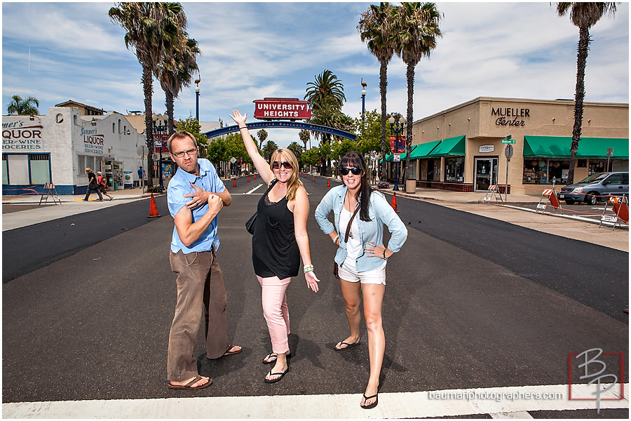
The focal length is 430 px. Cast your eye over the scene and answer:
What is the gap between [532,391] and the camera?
11.1ft

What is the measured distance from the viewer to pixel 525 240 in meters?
10.6

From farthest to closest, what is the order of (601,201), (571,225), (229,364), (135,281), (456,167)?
(456,167) → (601,201) → (571,225) → (135,281) → (229,364)

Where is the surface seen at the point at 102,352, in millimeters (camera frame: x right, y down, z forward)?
(-1989, 1327, 4066)

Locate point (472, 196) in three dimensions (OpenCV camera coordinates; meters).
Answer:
(9.63, -0.88, 26.72)

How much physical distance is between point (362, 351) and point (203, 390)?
58.7 inches

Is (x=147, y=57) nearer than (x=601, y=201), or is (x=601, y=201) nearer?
(x=601, y=201)

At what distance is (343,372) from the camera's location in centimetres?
368

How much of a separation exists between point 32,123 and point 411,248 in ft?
86.0

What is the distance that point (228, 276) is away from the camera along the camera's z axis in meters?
6.94

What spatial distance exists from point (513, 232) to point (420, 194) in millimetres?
16554

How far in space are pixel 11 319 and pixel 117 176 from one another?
32.2 m

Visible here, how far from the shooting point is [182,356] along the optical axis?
337 centimetres

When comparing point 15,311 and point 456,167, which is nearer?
point 15,311

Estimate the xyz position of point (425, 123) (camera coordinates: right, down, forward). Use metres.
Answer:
(9.63, -7.60, 38.16)

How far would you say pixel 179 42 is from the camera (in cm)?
3080

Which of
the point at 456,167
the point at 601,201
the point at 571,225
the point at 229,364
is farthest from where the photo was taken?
the point at 456,167

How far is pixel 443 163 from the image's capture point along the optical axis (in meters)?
33.9

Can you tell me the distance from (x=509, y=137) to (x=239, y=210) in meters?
15.0

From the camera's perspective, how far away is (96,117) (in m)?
30.6

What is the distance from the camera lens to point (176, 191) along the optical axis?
11.0 feet

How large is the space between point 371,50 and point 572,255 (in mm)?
29223
